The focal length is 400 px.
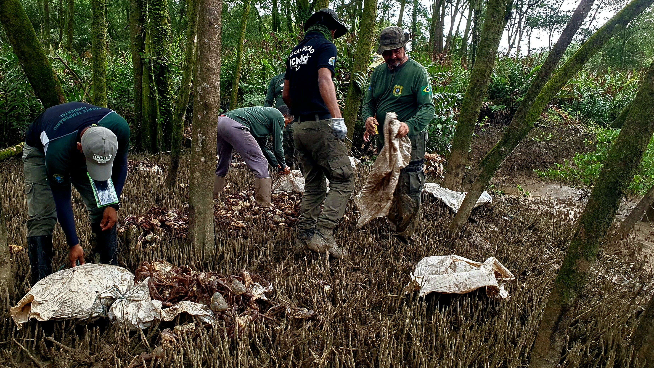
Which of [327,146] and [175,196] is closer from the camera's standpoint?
[327,146]

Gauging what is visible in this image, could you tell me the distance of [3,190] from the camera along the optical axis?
14.1 feet

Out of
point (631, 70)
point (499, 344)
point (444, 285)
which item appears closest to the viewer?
point (499, 344)

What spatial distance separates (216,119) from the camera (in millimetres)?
2851

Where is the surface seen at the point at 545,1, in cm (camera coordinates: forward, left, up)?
(1867, -1006, 843)

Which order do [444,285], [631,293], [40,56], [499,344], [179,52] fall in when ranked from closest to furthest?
1. [499,344]
2. [444,285]
3. [631,293]
4. [40,56]
5. [179,52]

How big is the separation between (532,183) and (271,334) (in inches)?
256

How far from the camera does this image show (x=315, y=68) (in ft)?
10.0

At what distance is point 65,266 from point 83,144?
1024 mm

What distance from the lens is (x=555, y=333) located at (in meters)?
1.63

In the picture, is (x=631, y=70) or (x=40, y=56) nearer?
(x=40, y=56)

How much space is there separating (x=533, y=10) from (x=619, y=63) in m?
4.67

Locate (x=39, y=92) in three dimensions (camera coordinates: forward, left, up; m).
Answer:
(3.68, 2.72, 0.86)

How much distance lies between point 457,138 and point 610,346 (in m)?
2.46

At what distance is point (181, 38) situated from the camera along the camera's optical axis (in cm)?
933

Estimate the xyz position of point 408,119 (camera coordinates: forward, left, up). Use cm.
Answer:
(330, -67, 53)

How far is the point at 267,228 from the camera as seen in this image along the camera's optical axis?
12.0 ft

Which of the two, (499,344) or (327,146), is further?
(327,146)

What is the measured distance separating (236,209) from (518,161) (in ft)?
19.0

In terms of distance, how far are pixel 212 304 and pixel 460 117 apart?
3.14 metres

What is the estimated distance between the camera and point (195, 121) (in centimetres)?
280

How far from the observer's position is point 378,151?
3596 mm

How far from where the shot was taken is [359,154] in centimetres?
696
